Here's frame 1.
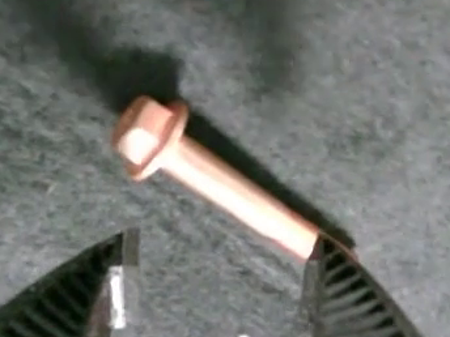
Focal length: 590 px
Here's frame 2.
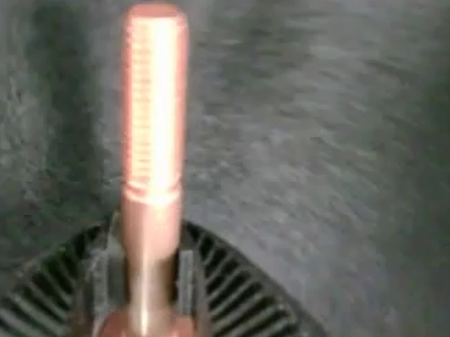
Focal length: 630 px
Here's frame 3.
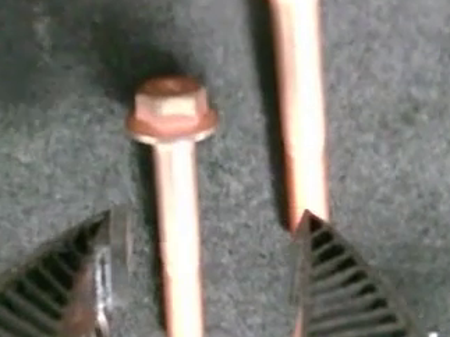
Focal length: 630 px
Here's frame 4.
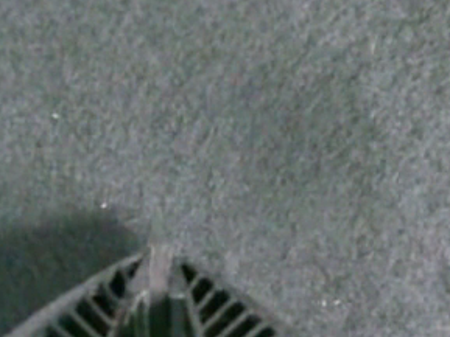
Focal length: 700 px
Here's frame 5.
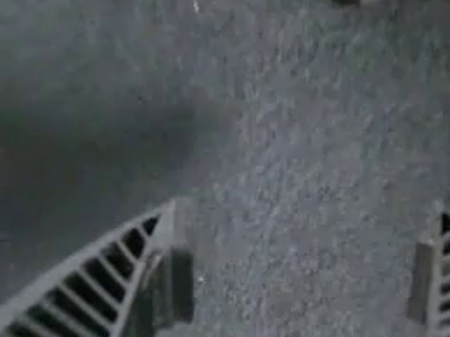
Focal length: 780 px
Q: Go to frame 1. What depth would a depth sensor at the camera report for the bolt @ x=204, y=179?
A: 5.8 in or so.
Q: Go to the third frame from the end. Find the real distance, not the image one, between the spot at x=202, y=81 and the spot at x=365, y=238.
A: 2.3 in
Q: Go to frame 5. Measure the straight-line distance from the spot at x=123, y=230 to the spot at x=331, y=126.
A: Roughly 3.2 in.
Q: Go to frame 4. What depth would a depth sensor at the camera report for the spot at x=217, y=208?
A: Maybe 5.4 in.
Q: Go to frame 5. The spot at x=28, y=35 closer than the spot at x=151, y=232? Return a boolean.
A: False
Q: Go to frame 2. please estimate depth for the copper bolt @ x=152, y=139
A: Roughly 4.2 in from the viewpoint.
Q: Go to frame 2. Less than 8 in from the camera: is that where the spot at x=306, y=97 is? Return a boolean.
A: True
